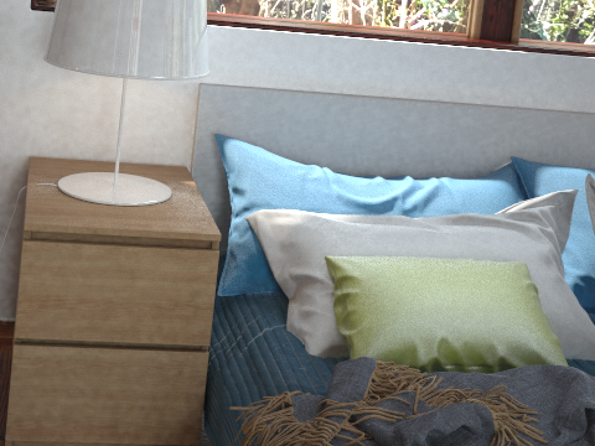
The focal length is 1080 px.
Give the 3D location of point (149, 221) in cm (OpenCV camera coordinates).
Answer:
(-33, 0, 244)

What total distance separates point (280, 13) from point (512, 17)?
0.70 meters

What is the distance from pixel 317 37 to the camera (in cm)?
298

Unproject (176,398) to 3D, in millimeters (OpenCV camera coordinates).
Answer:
(-269, 378, 2498)

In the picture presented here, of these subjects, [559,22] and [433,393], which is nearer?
[433,393]

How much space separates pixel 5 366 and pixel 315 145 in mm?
1004

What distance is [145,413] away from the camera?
2491 millimetres

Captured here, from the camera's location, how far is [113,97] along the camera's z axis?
2.90 meters

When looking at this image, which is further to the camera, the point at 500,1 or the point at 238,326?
the point at 500,1

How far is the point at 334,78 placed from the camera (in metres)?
3.03

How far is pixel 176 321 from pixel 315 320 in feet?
0.99

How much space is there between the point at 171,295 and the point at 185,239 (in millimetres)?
122

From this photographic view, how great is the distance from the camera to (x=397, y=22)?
3167 mm

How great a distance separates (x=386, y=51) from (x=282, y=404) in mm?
1239

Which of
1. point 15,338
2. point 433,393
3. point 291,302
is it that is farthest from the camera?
point 291,302

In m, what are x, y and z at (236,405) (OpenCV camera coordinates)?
(-0.13, 0.36, 2.34)

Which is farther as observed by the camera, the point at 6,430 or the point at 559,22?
the point at 559,22

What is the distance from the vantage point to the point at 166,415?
2504 mm

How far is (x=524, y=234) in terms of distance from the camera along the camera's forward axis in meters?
2.69

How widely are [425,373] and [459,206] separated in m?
0.77

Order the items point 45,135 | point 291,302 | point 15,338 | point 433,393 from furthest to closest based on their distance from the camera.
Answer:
1. point 45,135
2. point 291,302
3. point 15,338
4. point 433,393

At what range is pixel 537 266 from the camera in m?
2.63

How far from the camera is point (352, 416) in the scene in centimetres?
207
